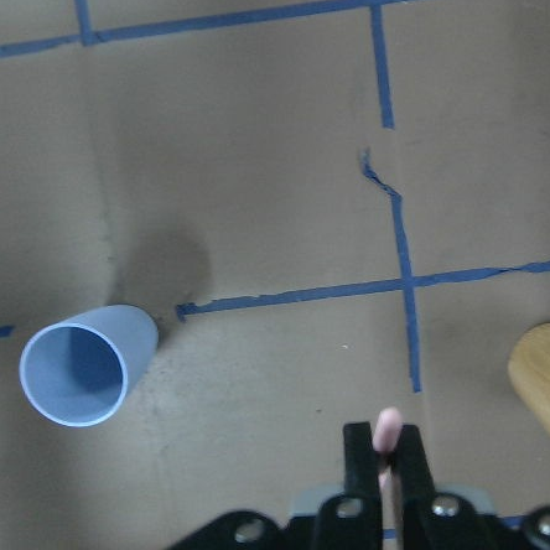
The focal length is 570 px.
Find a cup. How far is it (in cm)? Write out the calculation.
Pixel: (81, 364)
Opposite edges: (25, 393), (156, 342)
Apparent span = √((156 − 25)² + (393 − 342)²) = 141 px
Actual span ≈ 10.8 cm
Depth = focal length × actual span ÷ apparent span = 570 × 10.8 ÷ 141 = 43.7 cm
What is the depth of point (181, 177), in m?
0.494
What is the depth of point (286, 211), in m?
0.497
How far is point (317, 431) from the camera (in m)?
0.529
